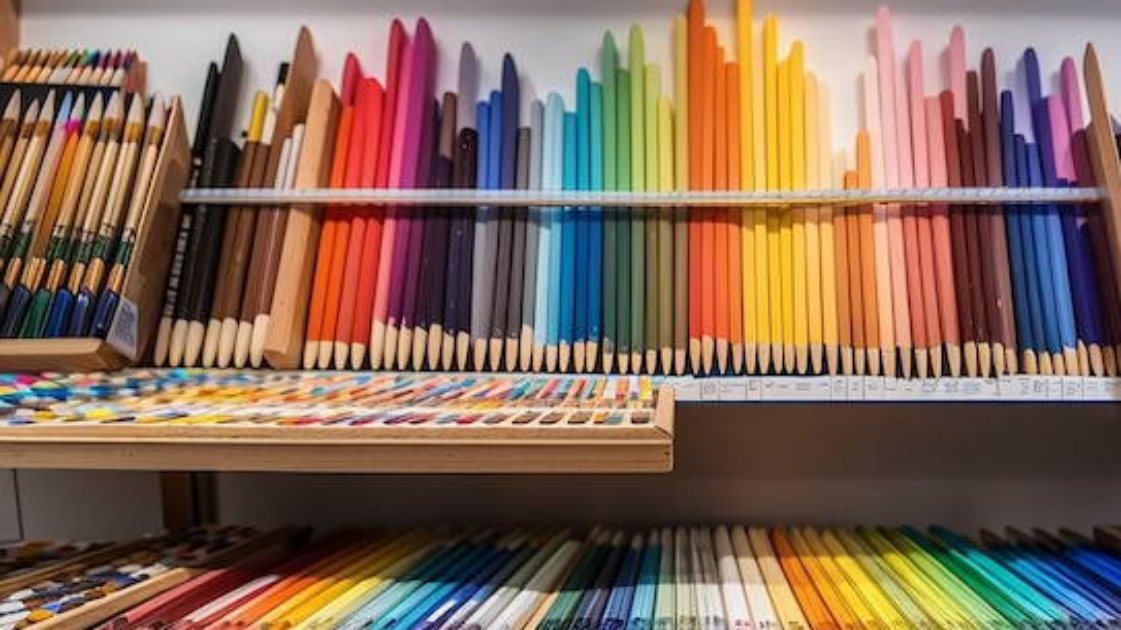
Question: How far does the camera sit from the pink pencil at [901, 180]?
Answer: 0.399 m.

Question: 0.2 m: is the yellow pencil at [748, 164] farther than that from the camera? Reply YES or NO.
Answer: YES.

Question: I'd like the distance from the camera to the orange pencil at [696, 180].
Answer: 0.398 m.

Question: depth from camera for the point at [849, 343]
Answer: 0.376 m.

Question: How far is the point at [335, 228] from me, looking through this camera?
Answer: 0.396 m.

Question: Let me know the depth of the point at [504, 292].
Answer: 0.388 m.

Question: What distance separates the point at [395, 141] from the camera?
Answer: 0.409 m.

Question: How far from the yellow pencil at [748, 164] is the orange pencil at [696, 180]?
Answer: 0.026 m.

